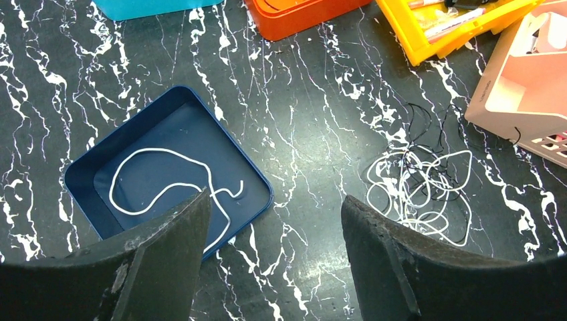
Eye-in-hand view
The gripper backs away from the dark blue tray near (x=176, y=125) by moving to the right.
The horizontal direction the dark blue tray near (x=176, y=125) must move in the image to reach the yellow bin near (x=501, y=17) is right.
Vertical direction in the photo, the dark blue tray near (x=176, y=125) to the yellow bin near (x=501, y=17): up.
